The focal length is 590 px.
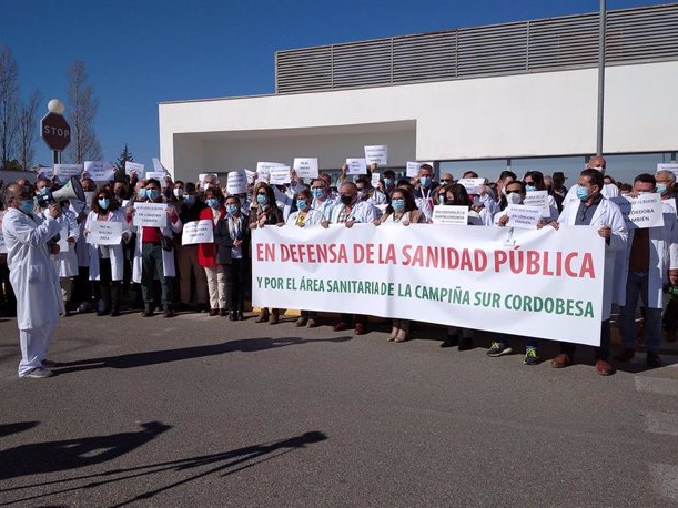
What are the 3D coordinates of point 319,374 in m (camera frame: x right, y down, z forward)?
(-0.22, 1.30, 6.33)

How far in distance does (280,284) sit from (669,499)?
6.06m

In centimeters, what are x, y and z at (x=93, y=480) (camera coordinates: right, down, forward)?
(-164, 152, 389)

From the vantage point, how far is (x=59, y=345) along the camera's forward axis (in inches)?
307

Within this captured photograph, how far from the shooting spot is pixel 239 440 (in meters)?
4.51

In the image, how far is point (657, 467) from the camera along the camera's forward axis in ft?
13.5

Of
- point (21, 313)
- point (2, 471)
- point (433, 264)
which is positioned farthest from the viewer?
point (433, 264)

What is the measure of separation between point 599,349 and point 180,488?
4.79 meters

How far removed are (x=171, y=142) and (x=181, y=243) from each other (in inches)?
568

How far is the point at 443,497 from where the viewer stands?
12.0ft

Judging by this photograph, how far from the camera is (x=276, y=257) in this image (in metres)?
8.92

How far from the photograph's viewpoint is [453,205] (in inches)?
295

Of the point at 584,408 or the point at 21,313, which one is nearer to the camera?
the point at 584,408

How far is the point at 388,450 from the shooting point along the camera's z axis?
4.33 metres

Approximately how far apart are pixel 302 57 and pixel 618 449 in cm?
2034

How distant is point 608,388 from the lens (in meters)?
5.89

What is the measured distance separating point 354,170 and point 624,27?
460 inches

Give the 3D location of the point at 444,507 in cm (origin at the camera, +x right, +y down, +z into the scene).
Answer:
(63, 152, 354)

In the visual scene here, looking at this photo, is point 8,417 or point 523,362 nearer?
point 8,417

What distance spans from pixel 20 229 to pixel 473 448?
16.3ft

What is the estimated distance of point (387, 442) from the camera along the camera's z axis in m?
4.49

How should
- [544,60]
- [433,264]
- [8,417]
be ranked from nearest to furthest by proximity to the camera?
[8,417] → [433,264] → [544,60]

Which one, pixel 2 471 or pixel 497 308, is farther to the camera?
pixel 497 308
